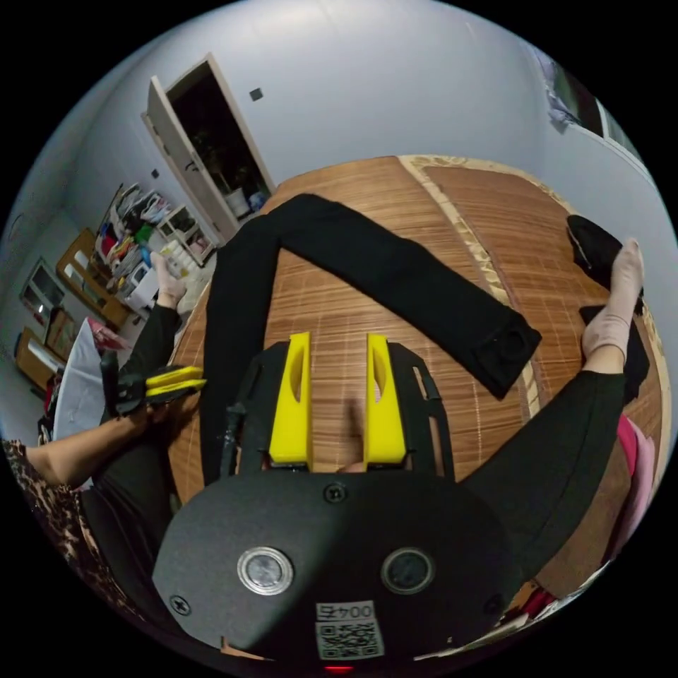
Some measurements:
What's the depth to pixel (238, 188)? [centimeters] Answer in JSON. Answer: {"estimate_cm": 257.9}
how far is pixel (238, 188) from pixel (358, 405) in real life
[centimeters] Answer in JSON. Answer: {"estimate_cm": 408.1}
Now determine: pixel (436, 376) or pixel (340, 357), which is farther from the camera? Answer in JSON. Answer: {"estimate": "pixel (340, 357)"}
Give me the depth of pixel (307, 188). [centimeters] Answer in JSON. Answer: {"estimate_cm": 91.0}
